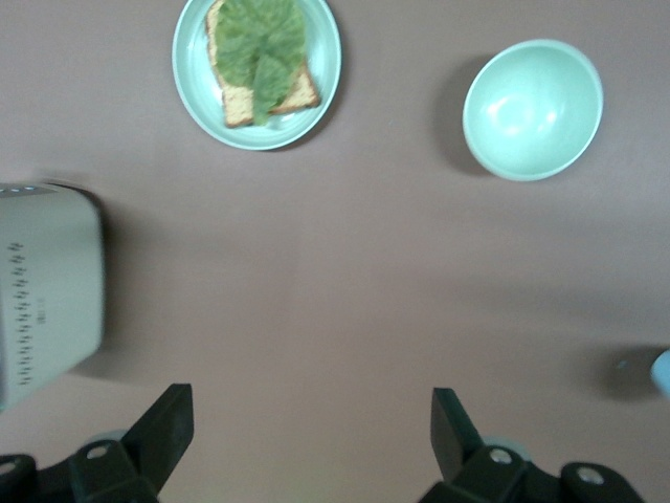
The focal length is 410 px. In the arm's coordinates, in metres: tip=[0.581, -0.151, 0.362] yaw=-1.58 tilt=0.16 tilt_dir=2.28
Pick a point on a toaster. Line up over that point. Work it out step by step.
Toaster: at (52, 256)
Where the gripper would land: (364, 249)
Gap right in the image ≈ -0.356 m
Gap up in the image ≈ 0.010 m
Image right, in the arm's axes = (cos(yaw), sin(yaw)) = (cos(-1.58), sin(-1.58)) = (-0.009, -1.000)
Image up, in the arm's axes = (-sin(yaw), cos(yaw)) = (1.000, -0.009)
Move = gap right * image right + gap up * image up = -0.356 * (-0.009, -1.000) + 0.010 * (1.000, -0.009) = (0.013, 0.356) m
Goal = tip + move = (0.581, -0.151) + (0.013, 0.356) = (0.594, 0.205) m
Distance to move = sqrt(0.013^2 + 0.356^2) = 0.356 m
Already lined up (within 0.02 m)? 0.356 >= 0.02, so no
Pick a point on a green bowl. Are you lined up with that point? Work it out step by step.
Green bowl: at (534, 102)
Where the gripper would land: (364, 249)
Gap right in the image ≈ 0.191 m
Gap up in the image ≈ 0.169 m
Image right, in the arm's axes = (cos(yaw), sin(yaw)) = (cos(-1.58), sin(-1.58)) = (-0.009, -1.000)
Image up, in the arm's axes = (-sin(yaw), cos(yaw)) = (1.000, -0.009)
Move = gap right * image right + gap up * image up = 0.191 * (-0.009, -1.000) + 0.169 * (1.000, -0.009) = (0.167, -0.193) m
Goal = tip + move = (0.581, -0.151) + (0.167, -0.193) = (0.748, -0.344) m
Distance to move = sqrt(0.167^2 + (-0.193)^2) = 0.255 m
Lined up (within 0.02 m)? 0.255 >= 0.02, so no
